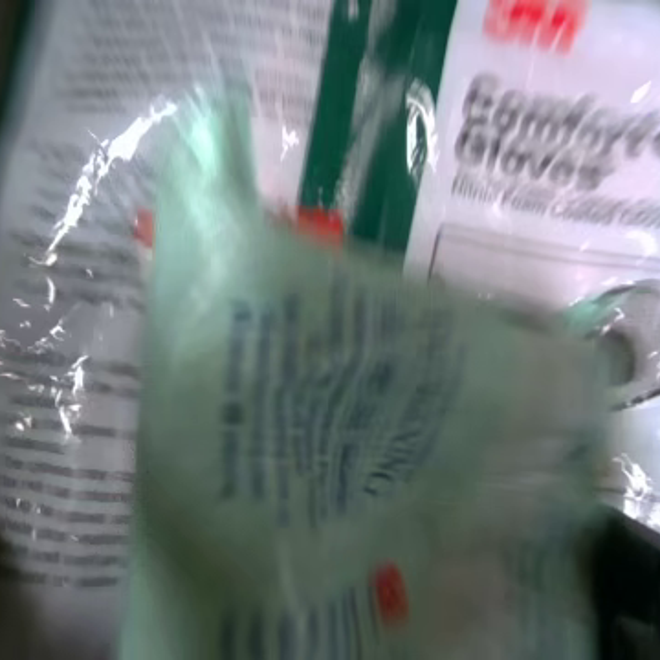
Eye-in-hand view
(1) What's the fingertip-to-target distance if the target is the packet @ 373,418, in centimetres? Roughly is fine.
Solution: 3
